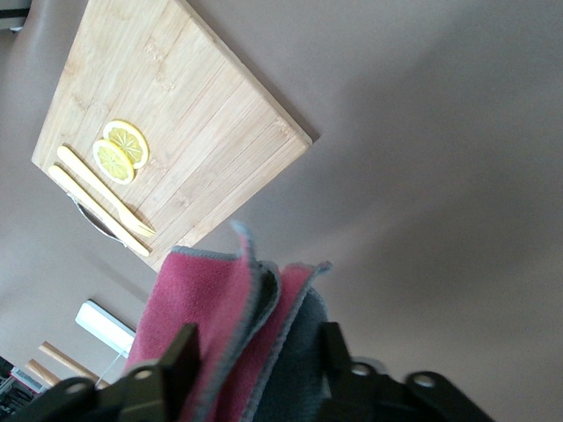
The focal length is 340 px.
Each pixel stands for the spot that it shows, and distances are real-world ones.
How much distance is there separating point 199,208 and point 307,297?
0.288 meters

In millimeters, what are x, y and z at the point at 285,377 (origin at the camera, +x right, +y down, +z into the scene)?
(1, 64, 132)

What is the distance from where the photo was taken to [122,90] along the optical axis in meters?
0.348

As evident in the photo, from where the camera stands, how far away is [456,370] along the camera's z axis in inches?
17.07

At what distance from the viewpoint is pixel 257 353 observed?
130 millimetres

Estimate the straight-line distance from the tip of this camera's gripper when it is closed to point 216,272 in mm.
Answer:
38

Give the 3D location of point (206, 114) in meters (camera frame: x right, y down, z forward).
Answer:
(-0.076, -0.096, 0.334)

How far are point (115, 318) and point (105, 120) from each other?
1.451 ft

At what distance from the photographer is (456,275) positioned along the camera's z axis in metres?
0.358

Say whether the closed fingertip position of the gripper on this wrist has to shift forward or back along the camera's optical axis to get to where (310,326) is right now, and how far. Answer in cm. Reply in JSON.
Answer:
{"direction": "back", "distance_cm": 1.9}

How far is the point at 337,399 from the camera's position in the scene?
0.092 meters

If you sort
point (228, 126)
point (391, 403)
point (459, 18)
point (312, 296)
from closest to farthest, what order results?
point (391, 403) → point (312, 296) → point (459, 18) → point (228, 126)

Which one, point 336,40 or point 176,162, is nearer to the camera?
point 336,40

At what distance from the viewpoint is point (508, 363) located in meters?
0.399

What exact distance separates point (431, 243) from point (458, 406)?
276 mm

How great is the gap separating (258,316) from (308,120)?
0.227 meters

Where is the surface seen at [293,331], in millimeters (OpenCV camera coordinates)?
(4, 49, 140)

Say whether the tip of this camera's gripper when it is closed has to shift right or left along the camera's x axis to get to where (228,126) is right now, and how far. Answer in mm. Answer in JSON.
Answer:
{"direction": "left", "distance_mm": 43}

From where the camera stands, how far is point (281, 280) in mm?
151

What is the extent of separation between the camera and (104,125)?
382 millimetres

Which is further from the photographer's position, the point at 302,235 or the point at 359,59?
the point at 302,235

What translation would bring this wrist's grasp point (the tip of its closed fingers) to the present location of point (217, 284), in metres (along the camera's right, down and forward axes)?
(-0.021, -0.024, 0.003)

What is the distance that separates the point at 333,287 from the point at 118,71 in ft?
1.112

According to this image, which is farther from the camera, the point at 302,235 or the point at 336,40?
the point at 302,235

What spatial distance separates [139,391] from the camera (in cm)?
10.1

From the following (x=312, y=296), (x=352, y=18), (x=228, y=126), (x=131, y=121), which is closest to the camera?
(x=312, y=296)

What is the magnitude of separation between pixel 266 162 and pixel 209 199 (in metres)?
0.094
